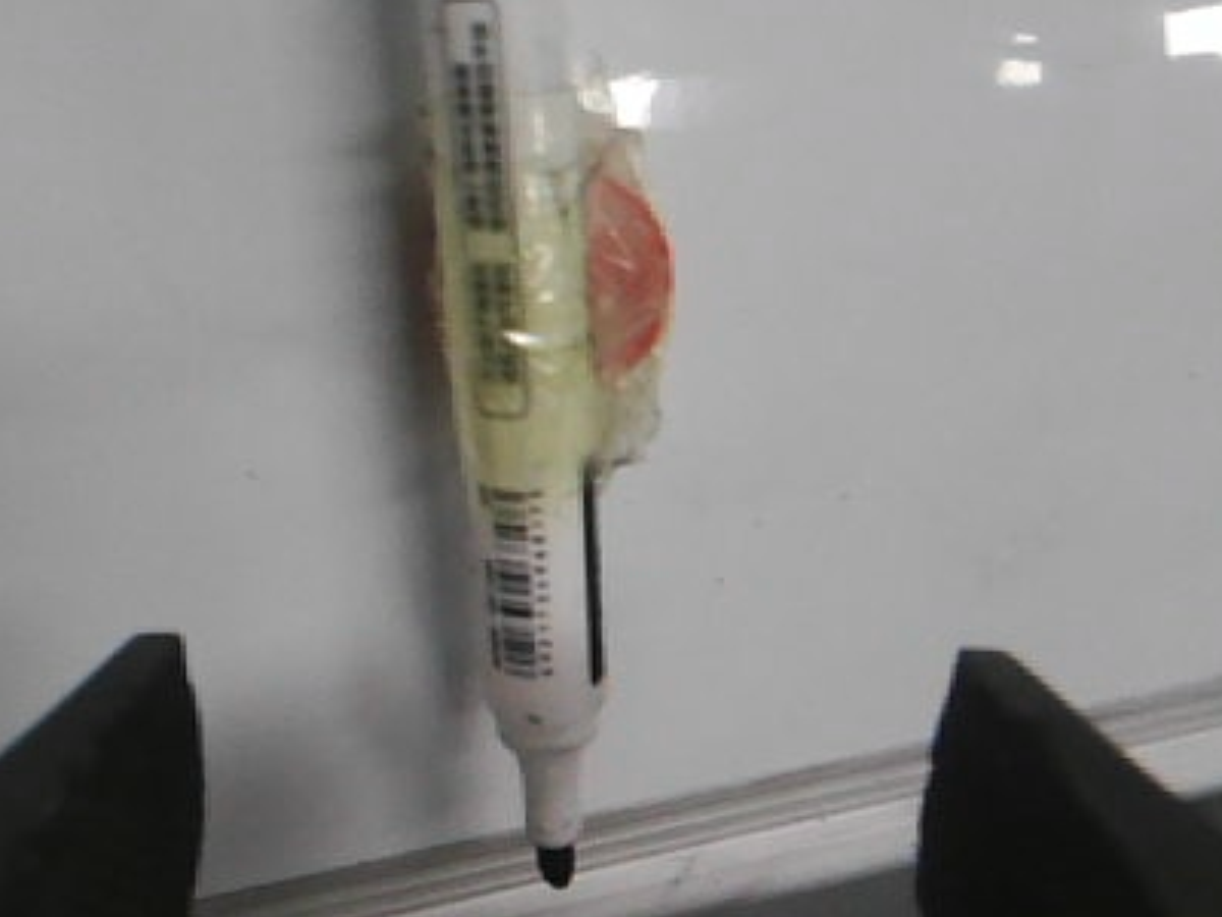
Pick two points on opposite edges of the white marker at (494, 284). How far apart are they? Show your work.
True span ≈ 1.5 cm
Edge pixels: (443, 289), (583, 276)
Span in pixels = √((583 − 443)² + (289 − 276)²) = 141 px
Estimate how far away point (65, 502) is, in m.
0.173
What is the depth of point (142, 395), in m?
0.172
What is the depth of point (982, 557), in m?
0.223
